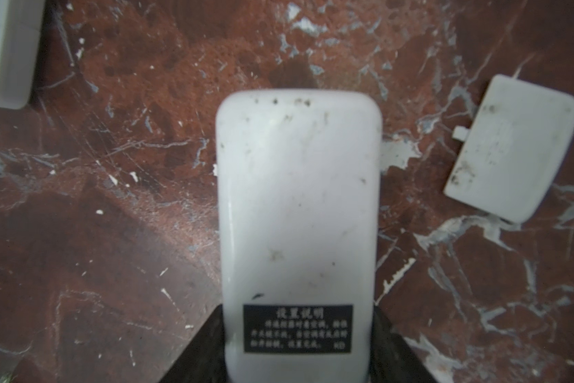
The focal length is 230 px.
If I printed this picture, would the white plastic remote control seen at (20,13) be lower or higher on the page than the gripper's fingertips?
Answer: higher
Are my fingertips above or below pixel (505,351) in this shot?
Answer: above
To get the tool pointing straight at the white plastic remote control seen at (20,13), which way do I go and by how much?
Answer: left 4.5 inches; up 4.1 inches
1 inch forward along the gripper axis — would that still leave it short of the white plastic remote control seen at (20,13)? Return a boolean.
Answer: true
